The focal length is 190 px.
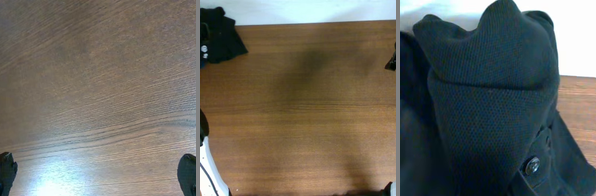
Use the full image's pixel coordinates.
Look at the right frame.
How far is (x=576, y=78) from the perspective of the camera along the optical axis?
29.2cm

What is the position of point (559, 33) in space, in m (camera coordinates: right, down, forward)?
(0.068, -0.073, 0.210)

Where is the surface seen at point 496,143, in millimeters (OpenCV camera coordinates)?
(0, 16, 66)

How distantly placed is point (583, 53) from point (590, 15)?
0.214 feet

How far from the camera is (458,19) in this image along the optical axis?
7.49 inches

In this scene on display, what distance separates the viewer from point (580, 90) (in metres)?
0.28

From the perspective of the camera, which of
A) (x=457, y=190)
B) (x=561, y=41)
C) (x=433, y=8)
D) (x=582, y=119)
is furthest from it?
(x=582, y=119)

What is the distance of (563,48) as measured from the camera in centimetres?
23.4

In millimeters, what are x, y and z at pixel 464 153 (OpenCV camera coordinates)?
(-12, 20, 66)

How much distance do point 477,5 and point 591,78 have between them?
21.0 cm

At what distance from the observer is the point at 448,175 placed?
68 mm

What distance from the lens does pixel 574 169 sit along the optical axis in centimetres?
22.9

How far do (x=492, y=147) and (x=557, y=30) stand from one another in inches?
7.07

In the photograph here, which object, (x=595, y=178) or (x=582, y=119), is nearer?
(x=595, y=178)

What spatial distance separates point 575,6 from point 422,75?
0.16 m

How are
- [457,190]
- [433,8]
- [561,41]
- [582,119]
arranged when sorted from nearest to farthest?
[457,190] → [433,8] → [561,41] → [582,119]

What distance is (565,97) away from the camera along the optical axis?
278 mm

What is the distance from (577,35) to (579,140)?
5.36 inches

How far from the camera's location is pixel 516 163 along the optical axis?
0.234 feet

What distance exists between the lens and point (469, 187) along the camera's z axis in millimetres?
67

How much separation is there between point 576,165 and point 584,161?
0.046ft

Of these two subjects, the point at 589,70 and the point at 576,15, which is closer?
the point at 576,15

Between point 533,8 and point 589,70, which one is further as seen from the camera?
point 589,70
